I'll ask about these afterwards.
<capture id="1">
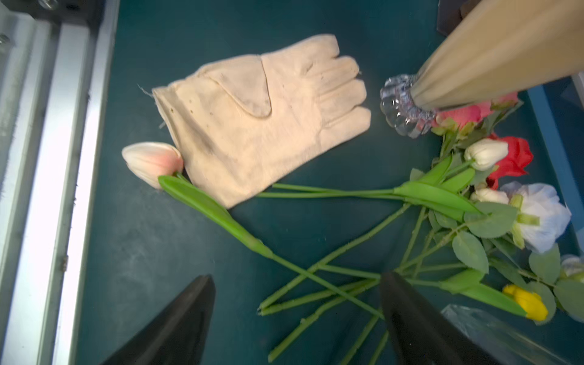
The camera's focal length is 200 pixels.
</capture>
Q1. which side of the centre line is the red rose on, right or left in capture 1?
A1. Right

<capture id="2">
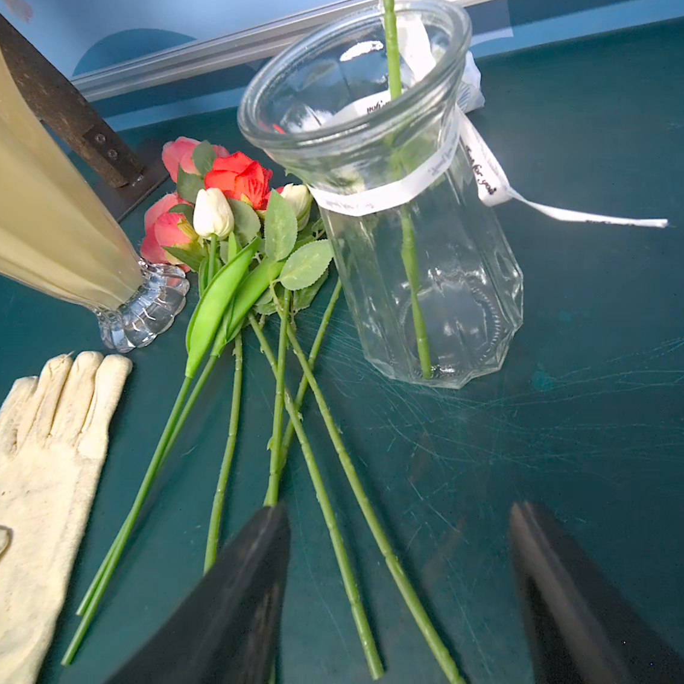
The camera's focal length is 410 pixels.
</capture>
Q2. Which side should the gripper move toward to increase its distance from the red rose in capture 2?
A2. Right

